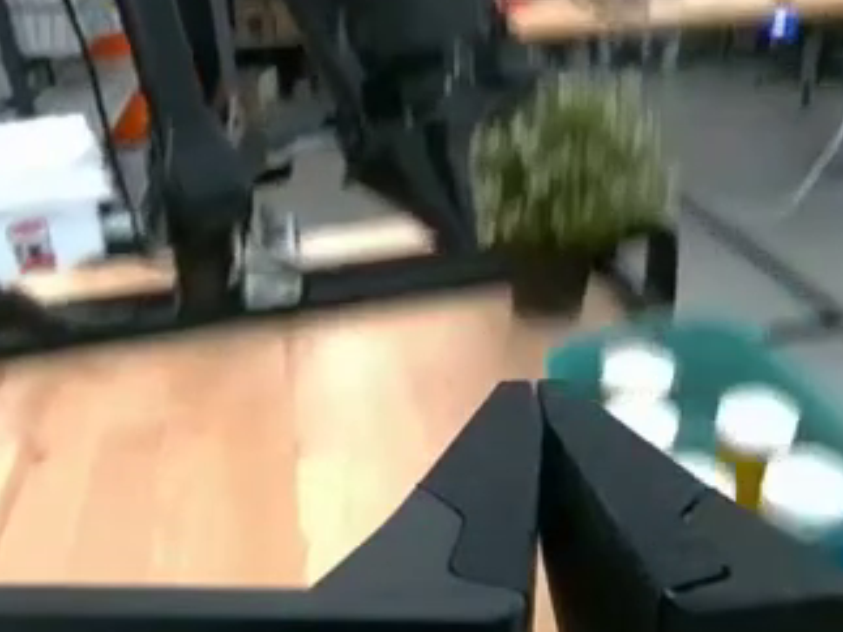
If this photo were rotated a quarter turn anticlockwise, which part would the teal bin located at (719, 351) end up in, bottom or top?
Top.
To set a cup down as far from the teal bin located at (719, 351) as possible, which side of the image should it go on, right or left?
Left.
